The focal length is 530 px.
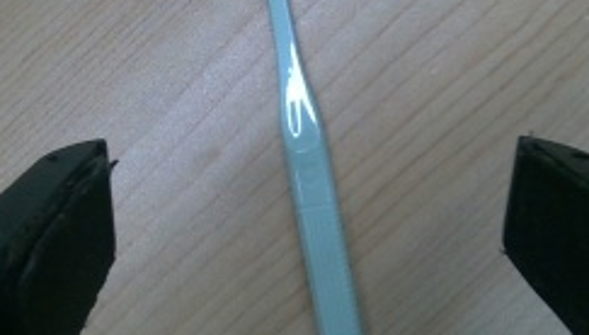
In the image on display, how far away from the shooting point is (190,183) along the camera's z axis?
0.17m

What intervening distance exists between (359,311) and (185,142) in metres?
0.07

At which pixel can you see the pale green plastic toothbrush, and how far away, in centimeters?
[309,163], 15.8 centimeters

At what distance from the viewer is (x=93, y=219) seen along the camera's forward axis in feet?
0.28

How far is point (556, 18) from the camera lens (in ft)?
0.51

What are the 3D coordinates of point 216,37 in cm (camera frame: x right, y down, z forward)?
(-2.4, -4.0, 16.0)

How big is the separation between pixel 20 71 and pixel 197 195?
0.07m

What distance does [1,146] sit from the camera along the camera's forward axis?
0.17 meters

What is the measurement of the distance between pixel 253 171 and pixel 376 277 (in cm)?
5.0

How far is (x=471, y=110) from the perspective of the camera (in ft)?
0.52

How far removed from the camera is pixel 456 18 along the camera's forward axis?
15.6 cm

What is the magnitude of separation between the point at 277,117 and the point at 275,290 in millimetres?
54

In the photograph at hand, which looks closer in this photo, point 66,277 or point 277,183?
point 66,277

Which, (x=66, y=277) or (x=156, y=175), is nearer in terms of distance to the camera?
(x=66, y=277)

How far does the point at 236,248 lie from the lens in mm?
166

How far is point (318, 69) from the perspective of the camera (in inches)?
6.28

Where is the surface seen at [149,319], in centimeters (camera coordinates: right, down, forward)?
(-4.7, 4.9, 17.0)
